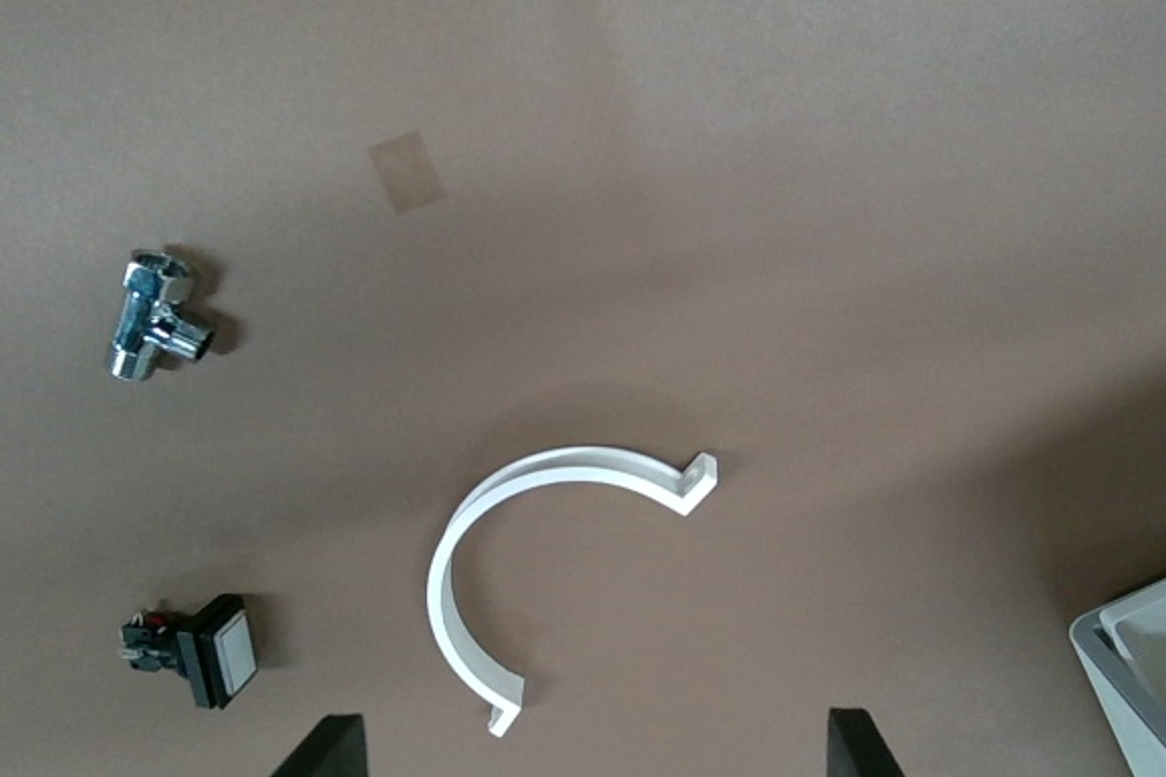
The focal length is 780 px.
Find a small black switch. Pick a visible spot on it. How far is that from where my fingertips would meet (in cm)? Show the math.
Where the fingertips would meet: at (601, 726), depth: about 16.4 cm
Small black switch: at (198, 649), depth: about 39.0 cm
Ahead = object depth - fingertip depth = 39.0 - 16.4 = 22.6 cm
Right of the fingertips: about -21.7 cm
Down from the fingertips: about 4.7 cm
Total distance = sqrt(ahead^2 + right^2 + down^2) = sqrt(22.6^2 + (-21.7)^2 + 4.7^2) = 31.7 cm
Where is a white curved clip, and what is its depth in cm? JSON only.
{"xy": [456, 635], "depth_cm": 41.3}
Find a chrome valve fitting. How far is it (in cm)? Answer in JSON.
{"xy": [152, 315], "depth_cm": 33.9}
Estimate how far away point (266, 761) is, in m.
0.46
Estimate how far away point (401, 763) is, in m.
0.46
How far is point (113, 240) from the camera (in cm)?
33.9
